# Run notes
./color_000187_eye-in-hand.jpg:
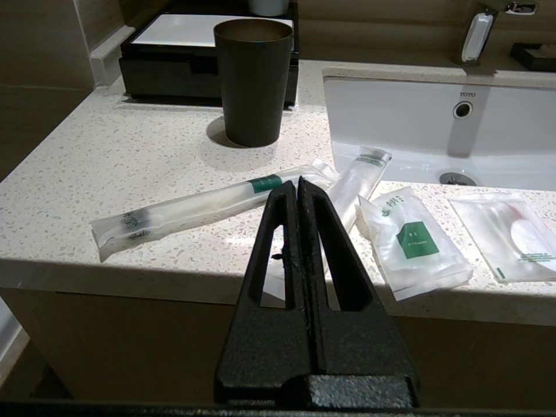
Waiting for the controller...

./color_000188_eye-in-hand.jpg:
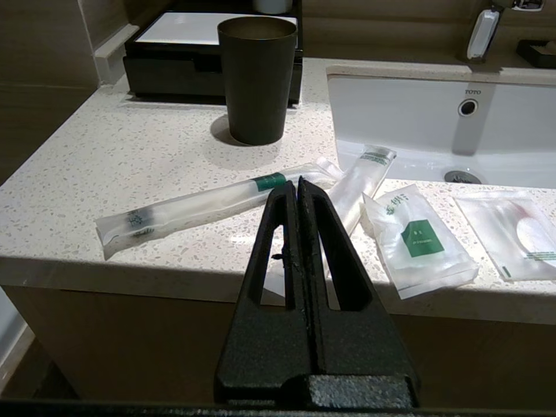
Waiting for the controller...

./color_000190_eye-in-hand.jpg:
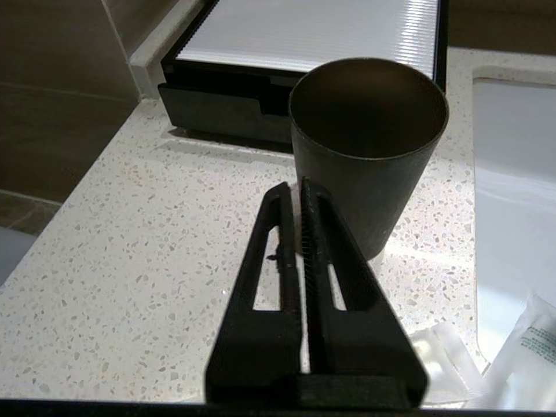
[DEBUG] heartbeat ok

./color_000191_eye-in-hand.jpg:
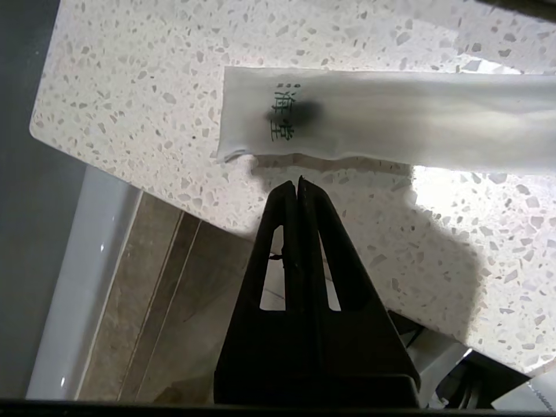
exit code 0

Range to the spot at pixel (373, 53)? 5.8 inches
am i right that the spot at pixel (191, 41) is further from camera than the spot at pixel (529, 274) Yes
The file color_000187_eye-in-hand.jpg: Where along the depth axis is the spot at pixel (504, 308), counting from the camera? 11.2 inches
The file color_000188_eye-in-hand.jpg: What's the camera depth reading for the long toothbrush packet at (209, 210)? 12.6 inches
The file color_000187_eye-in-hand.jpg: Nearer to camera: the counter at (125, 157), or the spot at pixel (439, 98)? The counter at (125, 157)
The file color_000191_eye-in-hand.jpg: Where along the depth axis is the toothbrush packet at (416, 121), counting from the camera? 5.6 inches
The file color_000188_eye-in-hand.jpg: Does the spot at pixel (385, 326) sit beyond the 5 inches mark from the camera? No
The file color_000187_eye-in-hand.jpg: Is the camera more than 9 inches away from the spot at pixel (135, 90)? Yes
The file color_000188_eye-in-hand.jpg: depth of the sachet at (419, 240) 11.4 inches
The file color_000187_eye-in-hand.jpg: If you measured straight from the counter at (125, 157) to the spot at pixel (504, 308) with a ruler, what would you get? 14.3 inches
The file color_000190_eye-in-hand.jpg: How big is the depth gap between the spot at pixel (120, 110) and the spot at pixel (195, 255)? 5.4 inches
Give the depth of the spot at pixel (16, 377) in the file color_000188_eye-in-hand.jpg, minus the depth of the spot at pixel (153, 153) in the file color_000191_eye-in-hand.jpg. 11.7 inches
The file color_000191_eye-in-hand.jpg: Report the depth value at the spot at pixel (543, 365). 5.5 inches
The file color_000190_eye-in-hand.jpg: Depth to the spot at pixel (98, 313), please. 9.8 inches
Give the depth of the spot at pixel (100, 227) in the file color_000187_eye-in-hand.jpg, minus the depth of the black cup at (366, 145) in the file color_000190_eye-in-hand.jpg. 2.4 inches
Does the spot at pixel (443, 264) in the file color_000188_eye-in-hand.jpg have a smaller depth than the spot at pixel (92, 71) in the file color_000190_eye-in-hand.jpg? Yes
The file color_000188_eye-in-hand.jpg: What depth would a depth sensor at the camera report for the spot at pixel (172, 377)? 16.3 inches
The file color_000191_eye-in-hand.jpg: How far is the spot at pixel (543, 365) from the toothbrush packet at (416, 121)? 4.0 inches
